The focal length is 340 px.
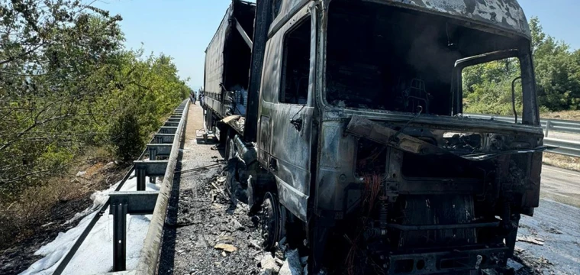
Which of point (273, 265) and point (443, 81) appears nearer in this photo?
point (273, 265)

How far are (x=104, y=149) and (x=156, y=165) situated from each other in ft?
22.1

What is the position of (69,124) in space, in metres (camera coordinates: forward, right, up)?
(7.27, -4.67, 0.28)

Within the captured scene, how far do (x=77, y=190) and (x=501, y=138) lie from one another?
868 cm

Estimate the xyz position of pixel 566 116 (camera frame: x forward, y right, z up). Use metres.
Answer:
(22.39, 18.01, 1.37)

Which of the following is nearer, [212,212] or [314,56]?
[314,56]

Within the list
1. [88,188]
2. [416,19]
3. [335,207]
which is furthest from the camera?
[88,188]

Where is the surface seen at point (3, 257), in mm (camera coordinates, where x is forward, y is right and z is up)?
(4996, -4162, -1746)

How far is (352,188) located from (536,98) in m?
2.14

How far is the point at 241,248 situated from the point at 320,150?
6.53 ft

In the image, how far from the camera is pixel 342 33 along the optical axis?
4.52m

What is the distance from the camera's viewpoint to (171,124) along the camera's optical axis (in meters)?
10.6

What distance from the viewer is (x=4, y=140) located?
5.91 m

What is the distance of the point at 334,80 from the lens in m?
4.58

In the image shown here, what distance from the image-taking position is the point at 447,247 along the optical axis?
2779mm

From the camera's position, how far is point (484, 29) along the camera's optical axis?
3.06 metres

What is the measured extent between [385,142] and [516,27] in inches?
72.4

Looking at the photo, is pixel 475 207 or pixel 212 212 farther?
pixel 212 212

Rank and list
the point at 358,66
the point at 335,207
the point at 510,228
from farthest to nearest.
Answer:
the point at 358,66 > the point at 510,228 > the point at 335,207

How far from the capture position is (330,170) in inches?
97.6

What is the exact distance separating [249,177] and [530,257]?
339 cm

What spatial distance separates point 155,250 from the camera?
2.48 m

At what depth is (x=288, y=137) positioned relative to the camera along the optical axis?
3.12 meters
